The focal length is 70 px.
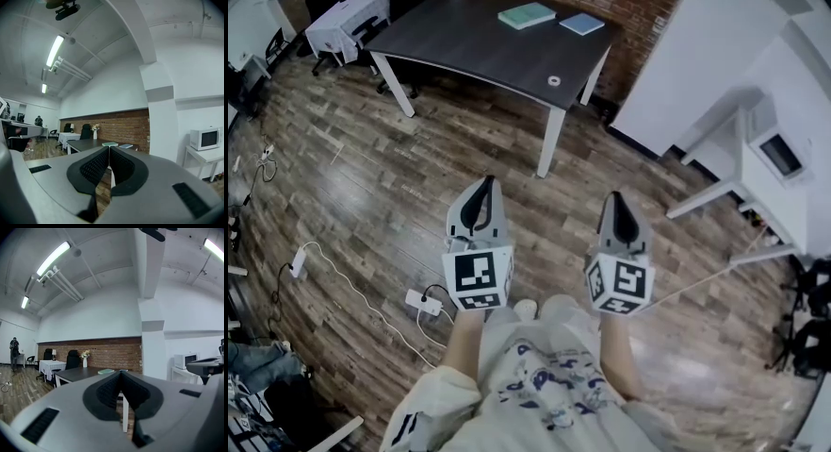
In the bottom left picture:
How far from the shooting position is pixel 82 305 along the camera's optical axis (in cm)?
183.8

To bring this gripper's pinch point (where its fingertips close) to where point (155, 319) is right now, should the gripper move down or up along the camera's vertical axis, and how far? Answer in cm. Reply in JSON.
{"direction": "up", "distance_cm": 39.8}

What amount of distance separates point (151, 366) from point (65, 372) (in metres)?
1.465

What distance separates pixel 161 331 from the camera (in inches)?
39.58

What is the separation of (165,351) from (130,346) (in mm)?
673

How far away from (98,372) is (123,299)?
5.398 ft

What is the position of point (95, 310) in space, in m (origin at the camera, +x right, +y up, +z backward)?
(-0.449, 0.766, -1.635)

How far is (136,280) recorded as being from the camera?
136.2cm

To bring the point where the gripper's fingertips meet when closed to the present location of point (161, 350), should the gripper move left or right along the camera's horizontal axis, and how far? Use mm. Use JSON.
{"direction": "right", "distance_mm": 829}

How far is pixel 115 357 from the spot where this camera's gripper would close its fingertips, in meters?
1.321

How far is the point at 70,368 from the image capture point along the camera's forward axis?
59.53 inches

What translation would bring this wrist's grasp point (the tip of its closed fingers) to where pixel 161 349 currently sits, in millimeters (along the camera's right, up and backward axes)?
(838, -122, -847)

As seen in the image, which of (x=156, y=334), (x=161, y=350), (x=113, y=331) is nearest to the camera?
(x=161, y=350)

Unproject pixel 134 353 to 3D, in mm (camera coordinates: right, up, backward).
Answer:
(455, -284, -1276)

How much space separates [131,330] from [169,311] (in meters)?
1.004

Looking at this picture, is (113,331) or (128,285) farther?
(128,285)

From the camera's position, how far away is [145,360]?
1.017 metres

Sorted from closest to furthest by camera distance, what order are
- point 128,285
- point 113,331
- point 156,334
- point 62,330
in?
1. point 156,334
2. point 113,331
3. point 128,285
4. point 62,330

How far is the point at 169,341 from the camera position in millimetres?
1060

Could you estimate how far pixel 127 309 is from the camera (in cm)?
135.9

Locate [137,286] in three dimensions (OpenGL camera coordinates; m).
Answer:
(0.634, 1.450, -1.397)

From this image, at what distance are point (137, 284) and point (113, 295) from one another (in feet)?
2.349

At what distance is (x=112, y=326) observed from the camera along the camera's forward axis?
1394mm

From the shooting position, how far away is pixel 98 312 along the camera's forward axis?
5.191 ft

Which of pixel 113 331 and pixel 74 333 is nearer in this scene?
pixel 113 331

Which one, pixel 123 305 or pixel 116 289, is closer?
pixel 123 305

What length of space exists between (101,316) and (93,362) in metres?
1.121
